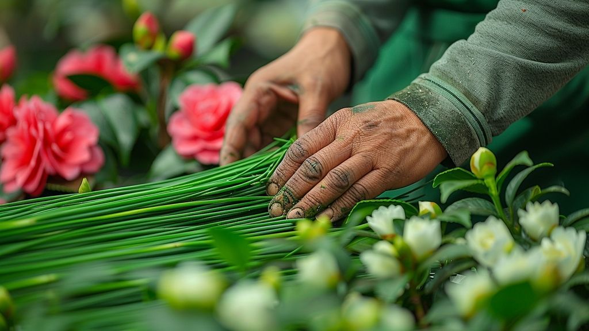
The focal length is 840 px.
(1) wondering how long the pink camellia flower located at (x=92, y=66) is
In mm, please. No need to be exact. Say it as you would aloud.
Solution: One hundred three millimetres
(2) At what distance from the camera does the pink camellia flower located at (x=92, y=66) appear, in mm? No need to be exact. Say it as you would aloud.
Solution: One thousand forty-five millimetres
